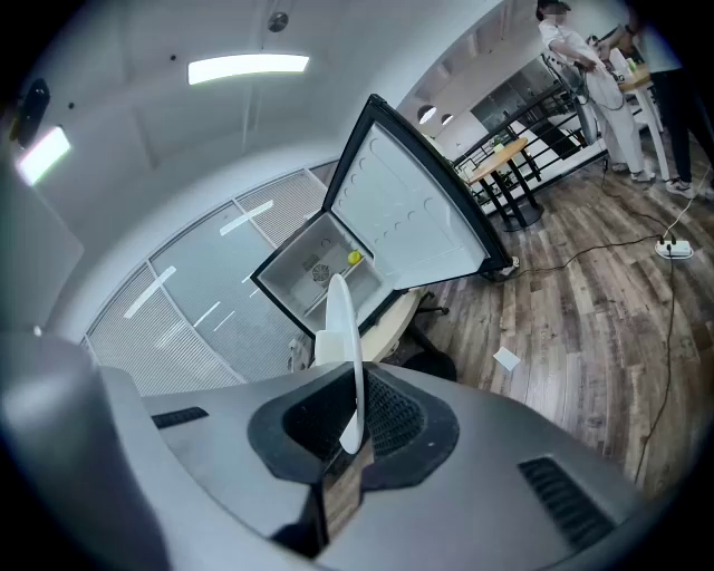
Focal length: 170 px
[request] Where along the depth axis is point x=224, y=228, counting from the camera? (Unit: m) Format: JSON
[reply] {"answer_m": 1.467}
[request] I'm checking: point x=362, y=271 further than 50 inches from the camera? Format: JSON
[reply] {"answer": false}
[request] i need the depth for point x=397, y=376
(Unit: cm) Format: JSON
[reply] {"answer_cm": 8.5}
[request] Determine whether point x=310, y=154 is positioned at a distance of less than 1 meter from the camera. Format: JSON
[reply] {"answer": false}
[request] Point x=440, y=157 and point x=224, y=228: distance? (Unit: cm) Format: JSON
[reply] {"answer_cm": 201.0}
